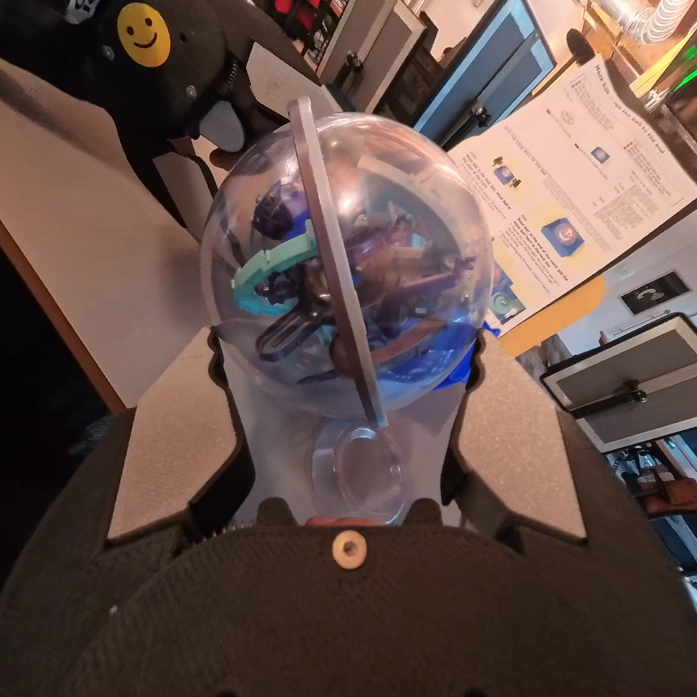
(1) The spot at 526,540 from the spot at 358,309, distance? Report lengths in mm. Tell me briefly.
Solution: 67 mm or so.
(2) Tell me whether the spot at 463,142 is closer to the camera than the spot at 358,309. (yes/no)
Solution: no
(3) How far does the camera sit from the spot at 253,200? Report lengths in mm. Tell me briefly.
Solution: The spot at 253,200 sits about 109 mm away.
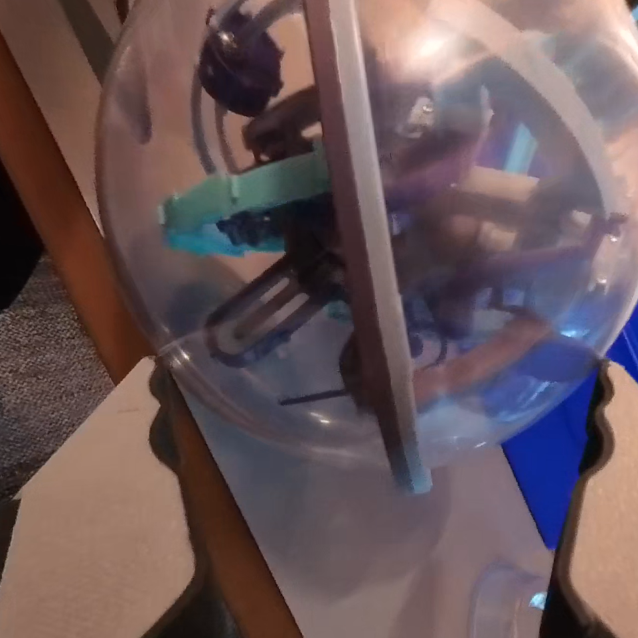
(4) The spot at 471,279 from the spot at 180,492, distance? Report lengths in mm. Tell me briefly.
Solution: 64 mm or so.
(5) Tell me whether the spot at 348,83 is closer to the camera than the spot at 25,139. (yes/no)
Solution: yes
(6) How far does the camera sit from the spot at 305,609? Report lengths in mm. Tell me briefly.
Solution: The spot at 305,609 sits about 178 mm away.
